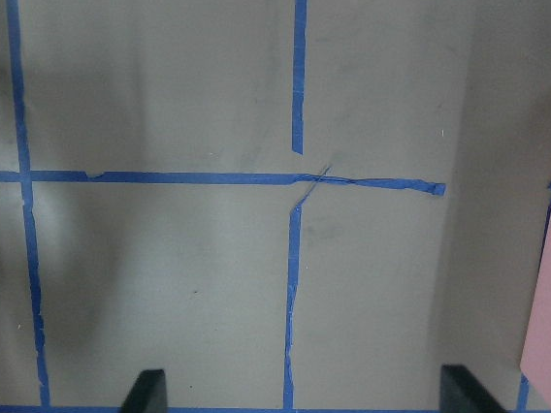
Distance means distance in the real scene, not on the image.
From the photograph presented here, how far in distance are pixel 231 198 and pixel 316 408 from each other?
229 mm

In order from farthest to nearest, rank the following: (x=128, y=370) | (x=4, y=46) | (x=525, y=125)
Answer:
(x=128, y=370), (x=525, y=125), (x=4, y=46)

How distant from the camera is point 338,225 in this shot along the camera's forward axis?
0.41 m

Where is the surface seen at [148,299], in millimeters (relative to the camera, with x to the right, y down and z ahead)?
(-120, 88, 423)

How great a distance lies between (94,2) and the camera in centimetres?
37.5

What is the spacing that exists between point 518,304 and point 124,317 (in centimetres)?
37.7

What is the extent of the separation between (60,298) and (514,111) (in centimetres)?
44.7

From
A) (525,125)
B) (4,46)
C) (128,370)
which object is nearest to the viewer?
(4,46)

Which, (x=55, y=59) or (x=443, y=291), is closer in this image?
(x=55, y=59)

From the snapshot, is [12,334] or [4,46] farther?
[12,334]

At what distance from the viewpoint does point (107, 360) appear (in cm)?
43.3

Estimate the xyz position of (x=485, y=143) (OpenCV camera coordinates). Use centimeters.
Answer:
(18.7, -5.6, 40.5)

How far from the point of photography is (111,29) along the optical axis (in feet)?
1.24

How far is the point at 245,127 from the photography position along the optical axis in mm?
397

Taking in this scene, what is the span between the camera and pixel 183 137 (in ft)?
1.30

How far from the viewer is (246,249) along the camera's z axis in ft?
1.37

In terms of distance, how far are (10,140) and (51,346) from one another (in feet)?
0.65

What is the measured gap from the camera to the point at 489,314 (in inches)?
17.11

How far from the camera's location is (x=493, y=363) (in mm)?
444

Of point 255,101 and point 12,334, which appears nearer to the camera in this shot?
point 255,101

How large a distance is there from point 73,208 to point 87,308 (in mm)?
97

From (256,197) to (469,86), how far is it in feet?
0.68

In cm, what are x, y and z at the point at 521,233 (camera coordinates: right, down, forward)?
(22.8, 2.5, 42.1)
